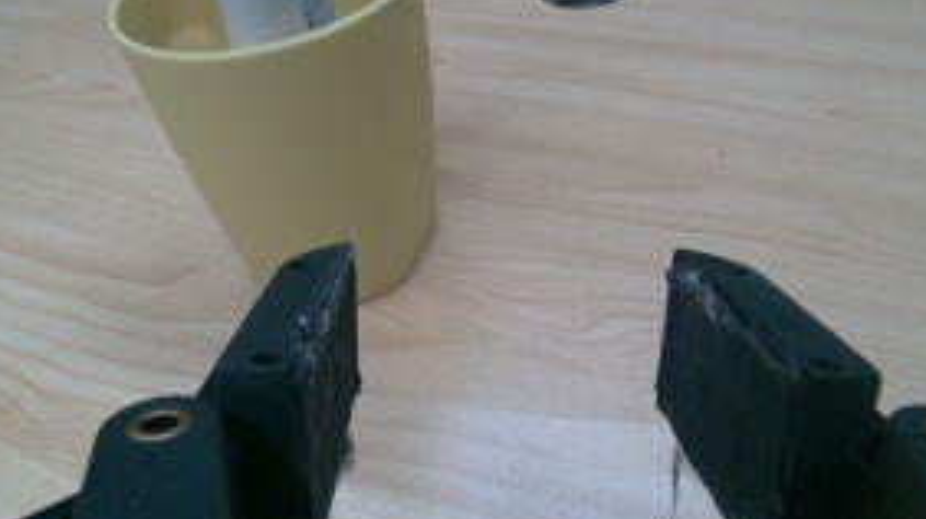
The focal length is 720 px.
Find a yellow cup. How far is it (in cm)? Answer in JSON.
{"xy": [297, 116], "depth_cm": 18.2}
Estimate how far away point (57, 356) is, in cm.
24.6
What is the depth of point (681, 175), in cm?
27.2
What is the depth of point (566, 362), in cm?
21.9
